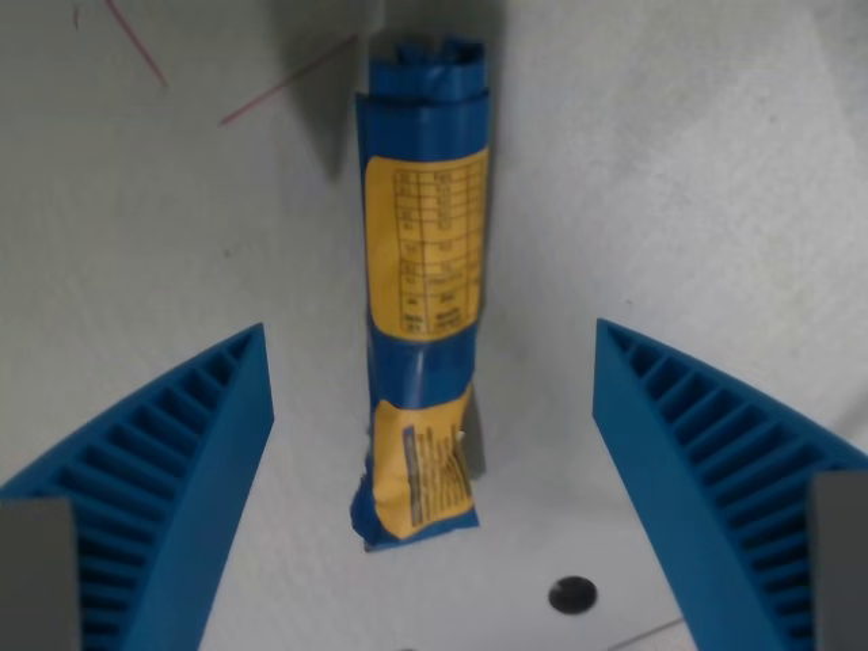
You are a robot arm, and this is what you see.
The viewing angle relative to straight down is 25 deg.
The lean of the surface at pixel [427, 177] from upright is 78 deg.
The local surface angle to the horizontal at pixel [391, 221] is 36 deg.
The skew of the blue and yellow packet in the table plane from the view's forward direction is 1 deg.
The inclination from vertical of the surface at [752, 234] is 90 deg.
